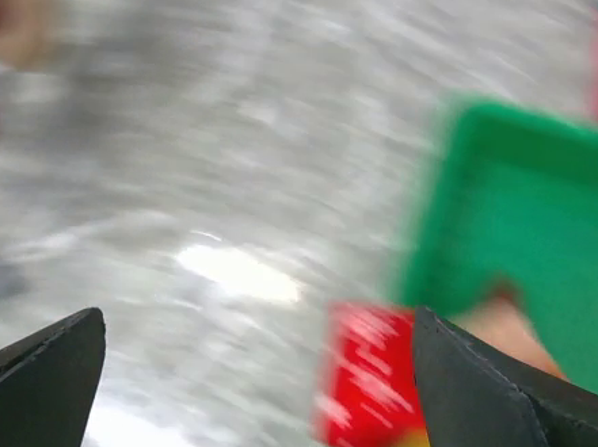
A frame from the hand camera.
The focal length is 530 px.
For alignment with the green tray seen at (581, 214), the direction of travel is right.
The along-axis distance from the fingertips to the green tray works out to 18.1 cm.
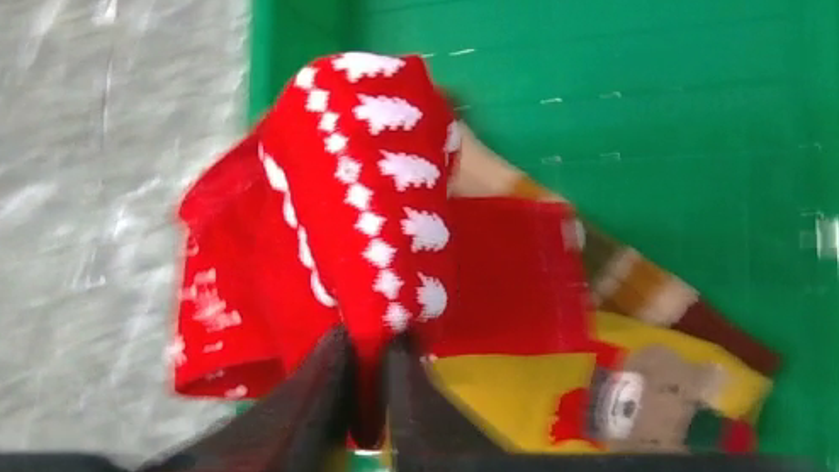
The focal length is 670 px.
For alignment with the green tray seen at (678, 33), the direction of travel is right.
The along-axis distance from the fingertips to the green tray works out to 17.8 cm.
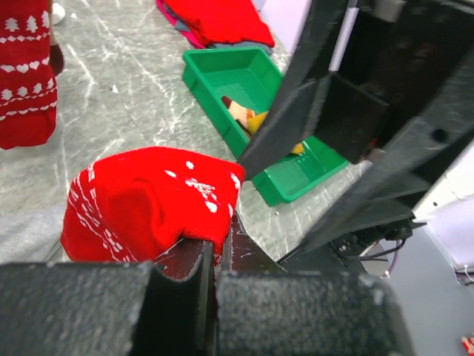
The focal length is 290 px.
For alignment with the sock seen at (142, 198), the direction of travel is left.
